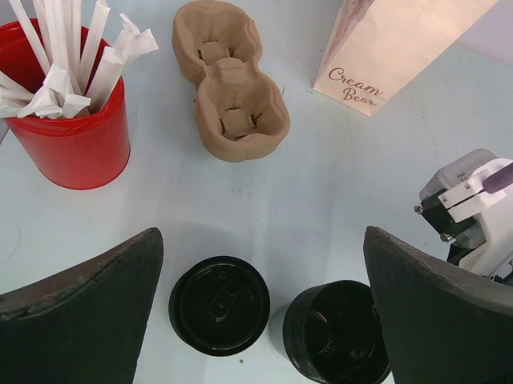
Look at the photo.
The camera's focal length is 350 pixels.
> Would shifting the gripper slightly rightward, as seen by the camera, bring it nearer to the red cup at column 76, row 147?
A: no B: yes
A
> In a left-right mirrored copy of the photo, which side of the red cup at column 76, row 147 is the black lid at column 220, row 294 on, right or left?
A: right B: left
B
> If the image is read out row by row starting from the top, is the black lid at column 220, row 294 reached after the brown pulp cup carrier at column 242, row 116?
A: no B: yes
B
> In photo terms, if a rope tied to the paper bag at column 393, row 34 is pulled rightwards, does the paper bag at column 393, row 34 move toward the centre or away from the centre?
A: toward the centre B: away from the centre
B
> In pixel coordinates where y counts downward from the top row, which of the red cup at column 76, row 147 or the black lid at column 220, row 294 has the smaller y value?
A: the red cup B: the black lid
A
